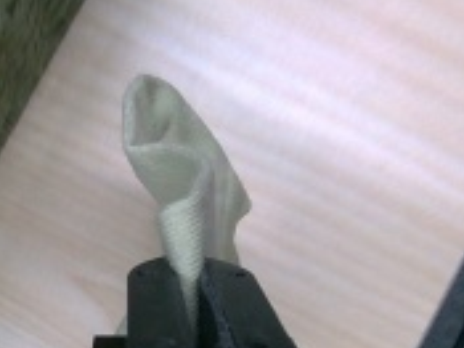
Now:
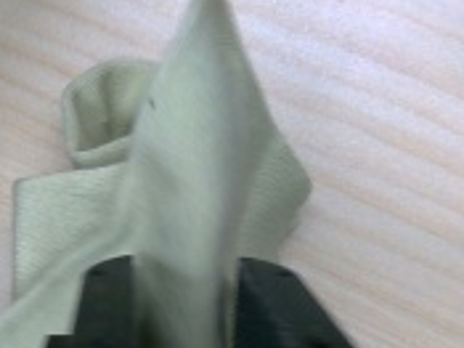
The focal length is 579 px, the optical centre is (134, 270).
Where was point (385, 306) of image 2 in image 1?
[303, 319]
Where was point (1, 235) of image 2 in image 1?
[53, 262]
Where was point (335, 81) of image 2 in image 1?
[273, 174]
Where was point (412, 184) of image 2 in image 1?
[320, 241]
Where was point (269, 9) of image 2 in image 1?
[232, 128]
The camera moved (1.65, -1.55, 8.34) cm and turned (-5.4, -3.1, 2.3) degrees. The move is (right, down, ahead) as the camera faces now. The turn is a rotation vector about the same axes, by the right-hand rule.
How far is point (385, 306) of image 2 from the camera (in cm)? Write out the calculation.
In image 1: (303, 319)
Lens distortion: small
Without the rotation = (303, 319) rotated by (5.4, 3.1, -2.3) degrees = (338, 257)
Disparity in y = 257 − 306 = -49 px
Pixels from centre = 257 − 270 = -13 px
Depth = (focal length × move down − pixels from centre × move ahead) / disparity = (579 × (-1.55) − (-13) × 8.34) / (-49) = (-897.45 − (-108.42)) / (-49) = -789.03 / (-49) = 16.1 cm
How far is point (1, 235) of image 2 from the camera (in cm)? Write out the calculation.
In image 1: (53, 262)
Lens distortion: small
Without the rotation = (53, 262) rotated by (5.4, 3.1, -2.3) degrees = (83, 210)
Disparity in x = 83 − 1 = 82 px
Pixels from centre = 83 − 134 = -51 px
Depth = (focal length × move right − pixels from centre × move ahead) / disparity = (579 × 1.65 − (-51) × 8.34) / 82 = (955.35 − (-425.34)) / 82 = 1380.69 / 82 = 16.8 cm
